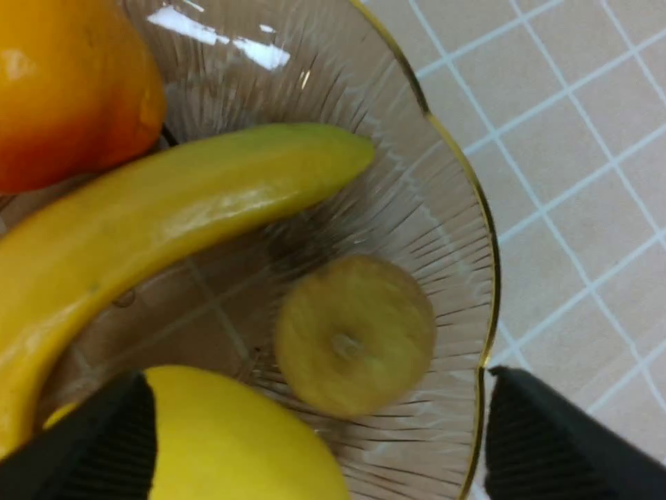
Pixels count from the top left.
Input: what depth is the spot at (600, 452) at
(Unit: metres)
Output: approximately 0.086 meters
Input: Of the spot at (506, 392) and the spot at (591, 370), which sits deeper in the scene?
Output: the spot at (591, 370)
Input: Tell me the distance from the viewpoint to the spot at (513, 344). (Unit: metres)
Output: approximately 0.292 meters
Input: Pick the farther one: the spot at (615, 110) or the spot at (416, 308).
Output: the spot at (615, 110)
Input: Can you measure the spot at (600, 452) to the spot at (506, 392), in metres?
Output: approximately 0.025 meters
Input: Checking: how far is the spot at (602, 35) from my camera right now, in metres?
Output: approximately 0.352 meters
Input: Distance between the spot at (602, 35) and the spot at (416, 308) please
(Unit: metres)
Output: approximately 0.211 meters
